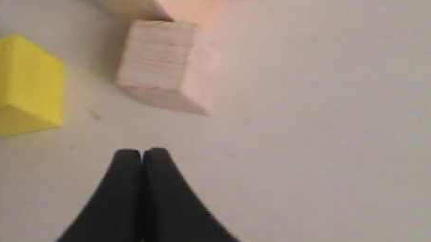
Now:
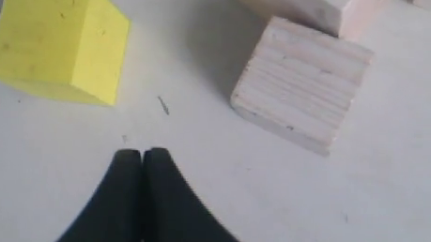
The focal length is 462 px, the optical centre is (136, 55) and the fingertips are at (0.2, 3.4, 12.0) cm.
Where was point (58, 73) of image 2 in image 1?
out of view
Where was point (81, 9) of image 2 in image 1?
[8, 52]
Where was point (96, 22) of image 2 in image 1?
[24, 60]
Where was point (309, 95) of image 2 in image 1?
[162, 63]
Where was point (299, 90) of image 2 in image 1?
[156, 62]
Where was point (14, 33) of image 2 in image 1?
out of view
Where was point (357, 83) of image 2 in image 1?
[190, 45]
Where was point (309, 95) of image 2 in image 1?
[163, 63]
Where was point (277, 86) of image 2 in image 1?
[142, 64]
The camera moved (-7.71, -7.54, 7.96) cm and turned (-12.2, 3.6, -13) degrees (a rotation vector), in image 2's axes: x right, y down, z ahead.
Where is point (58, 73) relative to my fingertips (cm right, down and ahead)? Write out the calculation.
In image 1: out of view, so can't triangulate
Estimated depth ≈ 25.7 cm
Right of the camera = (x - centre x) × depth / focal length = (58 - 136) × 25.7 / 462 = -4.3 cm
Down from the camera = (y - centre y) × depth / focal length = (73 - 55) × 25.7 / 462 = 1.0 cm
Offset = (right, down, depth) - fingertips = (-4.3, 1.0, 25.7) - (0.2, 3.4, 12.0) = (-4.5, -2.4, 13.7) cm
Between the fingers? no
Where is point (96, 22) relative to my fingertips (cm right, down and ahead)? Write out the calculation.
In image 1: (24, 60)
Lens distortion: small
Without the rotation = (24, 60) rotated by (12.2, -3.6, 13) degrees = (3, -70)
Shift in x = 3 - 96 = -93 px
Pixels from centre = 3 - 136 = -133 px
Depth = (focal length × move right - pixels from centre × move ahead) / shift = (462 × (-7.71) - (-133) × 7.96) / (-93) = (-3562.02 - (-1058.68)) / (-93) = -2503.34 / (-93) = 26.9 cm
Right of the camera = (x - centre x) × depth / focal length = (96 - 136) × 26.9 / 462 = -2.3 cm
Down from the camera = (y - centre y) × depth / focal length = (22 - 55) × 26.9 / 462 = -1.9 cm
Offset = (right, down, depth) - fingertips = (-2.3, -1.9, 26.9) - (0.2, 3.4, 12.0) = (-2.5, -5.3, 14.9) cm
Between the fingers? no
